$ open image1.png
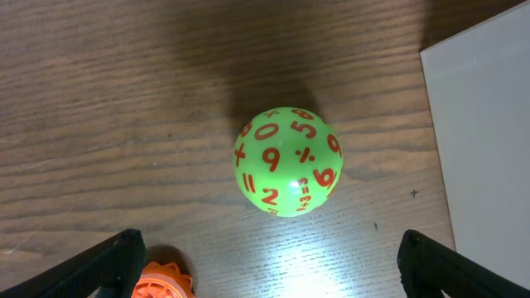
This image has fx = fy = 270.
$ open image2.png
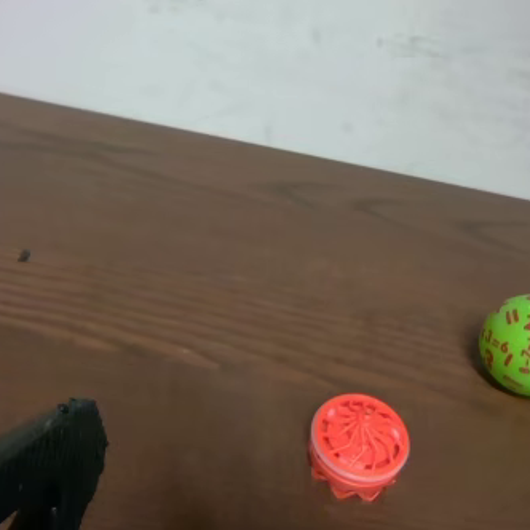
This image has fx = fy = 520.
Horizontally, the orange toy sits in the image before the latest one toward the left.
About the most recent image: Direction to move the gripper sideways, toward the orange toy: right.
